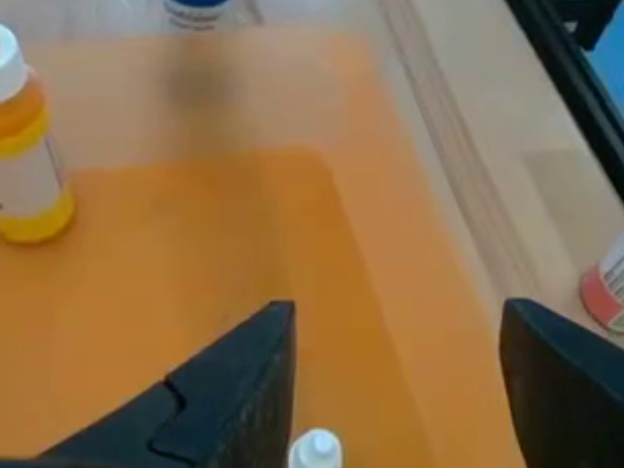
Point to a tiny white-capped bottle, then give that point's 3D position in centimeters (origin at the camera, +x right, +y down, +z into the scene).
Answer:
(312, 462), at (0.0, 7.2, 21.0)

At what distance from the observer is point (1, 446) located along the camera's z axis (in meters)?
0.238

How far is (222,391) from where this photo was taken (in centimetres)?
7.3

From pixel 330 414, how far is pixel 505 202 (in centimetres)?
14.8

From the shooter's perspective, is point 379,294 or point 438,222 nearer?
point 379,294

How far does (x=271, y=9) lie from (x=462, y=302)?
0.217 m

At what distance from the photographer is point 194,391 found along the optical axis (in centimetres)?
7.3

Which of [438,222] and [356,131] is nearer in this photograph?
[438,222]

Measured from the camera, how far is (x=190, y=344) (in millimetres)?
270

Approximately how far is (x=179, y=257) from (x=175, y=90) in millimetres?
105

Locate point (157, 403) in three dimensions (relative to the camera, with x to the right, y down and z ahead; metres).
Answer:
(-0.016, 0.018, 0.070)

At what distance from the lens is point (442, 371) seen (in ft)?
0.912

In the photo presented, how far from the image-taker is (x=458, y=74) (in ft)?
1.278

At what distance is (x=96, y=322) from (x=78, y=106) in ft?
0.404

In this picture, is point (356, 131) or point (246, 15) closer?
point (356, 131)

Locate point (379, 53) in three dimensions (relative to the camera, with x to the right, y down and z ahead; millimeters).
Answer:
(40, -108, 391)

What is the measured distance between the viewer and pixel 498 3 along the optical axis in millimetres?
436

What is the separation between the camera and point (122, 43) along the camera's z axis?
1.193 feet
